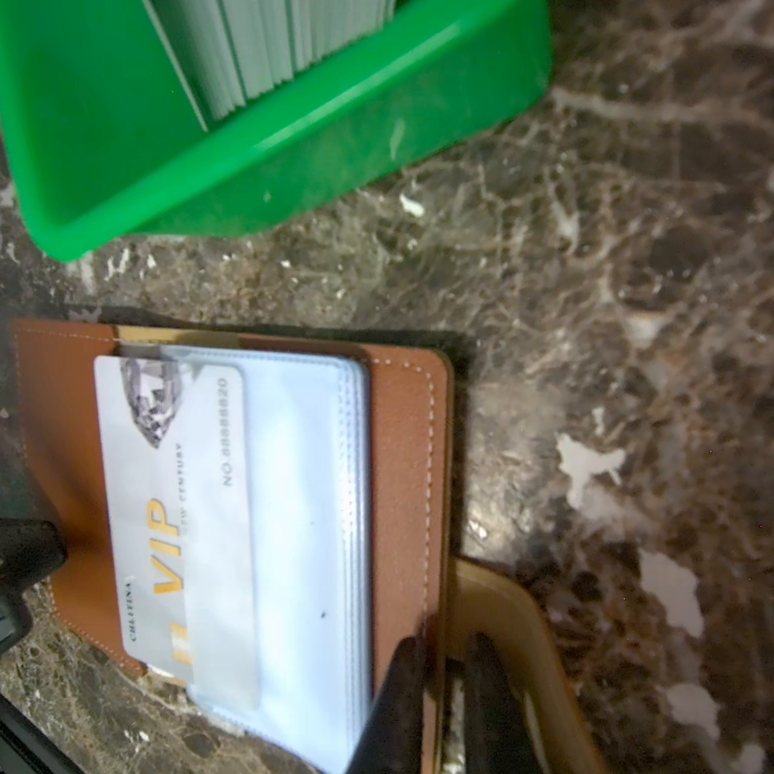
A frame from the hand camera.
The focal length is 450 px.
<question>Does the end effector need a leftward or rightward shift to align with the bright green plastic tray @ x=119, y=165?
A) left
B) right</question>
<answer>A) left</answer>
<question>Does the end effector need a leftward or rightward shift to align with the white VIP credit card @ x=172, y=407?
A) right
B) left</question>
<answer>B) left</answer>
<question>What up/down adjustment of the end effector, in its own frame, centers it on the white VIP credit card?
A) up 3.6 cm
B) down 3.6 cm</question>
<answer>A) up 3.6 cm</answer>
<question>Forward gap along the approach axis between gripper tips and the white VIP credit card?
A) 2.0 cm
B) 4.0 cm
C) 1.1 cm</question>
<answer>B) 4.0 cm</answer>
<question>In the gripper's frame of reference, is the bright green plastic tray up or down from the jaws' axis, and how much?
A) down 8.7 cm
B) up 8.7 cm</question>
<answer>B) up 8.7 cm</answer>
<question>Advance the TCP 2 cm along its approach direction: would it remain short of the bright green plastic tray?
A) No
B) Yes</question>
<answer>B) Yes</answer>
